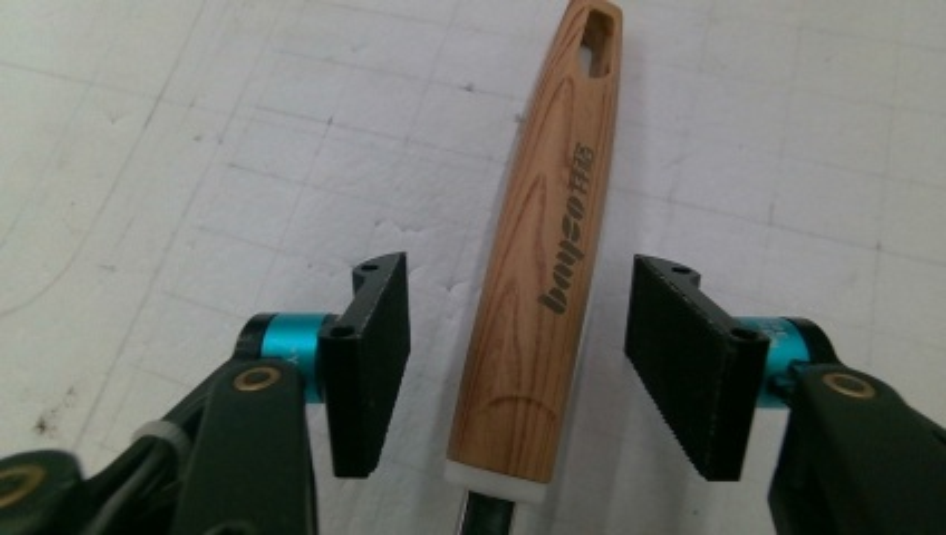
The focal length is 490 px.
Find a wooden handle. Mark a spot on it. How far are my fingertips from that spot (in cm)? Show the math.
Where the fingertips would meet: pixel (514, 299), depth: about 11.4 cm
Wooden handle: pixel (529, 315), depth: about 9.4 cm
Ahead = object depth - fingertip depth = 9.4 - 11.4 = -2.0 cm
Right of the fingertips: about 0.1 cm
Down from the fingertips: about 0.2 cm
Total distance = sqrt(ahead^2 + right^2 + down^2) = sqrt((-2.0)^2 + 0.1^2 + 0.2^2) = 2.0 cm
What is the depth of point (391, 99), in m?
0.138
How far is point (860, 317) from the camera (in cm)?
11.0
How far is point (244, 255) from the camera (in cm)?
13.0
